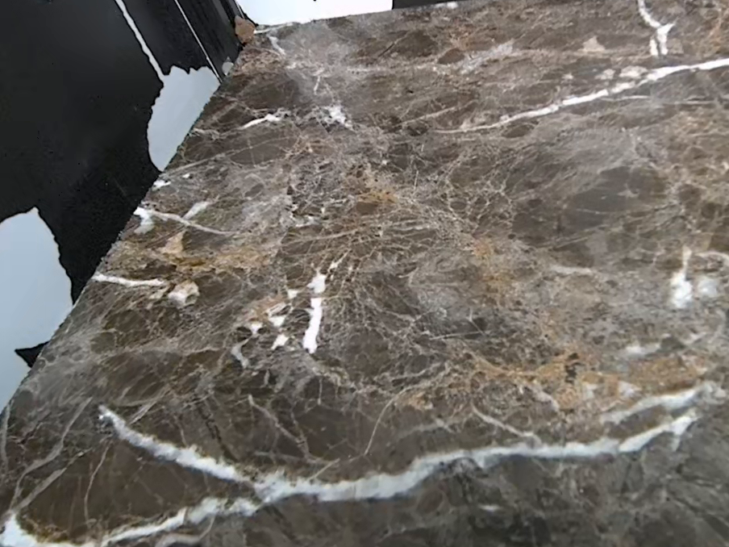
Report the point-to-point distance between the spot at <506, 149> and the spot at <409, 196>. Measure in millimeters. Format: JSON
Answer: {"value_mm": 54}
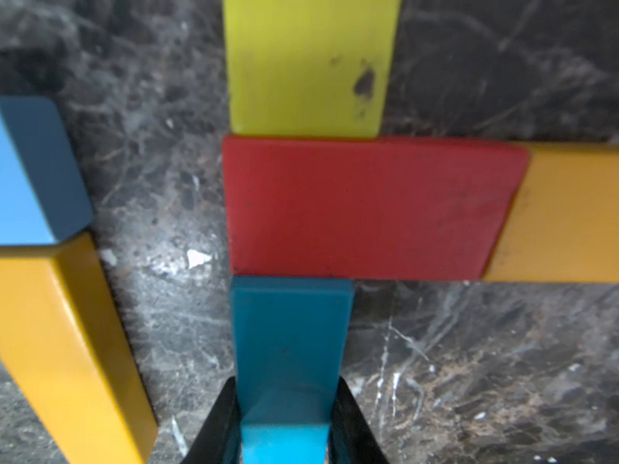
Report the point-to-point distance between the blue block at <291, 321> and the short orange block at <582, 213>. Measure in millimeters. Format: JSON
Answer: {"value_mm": 69}
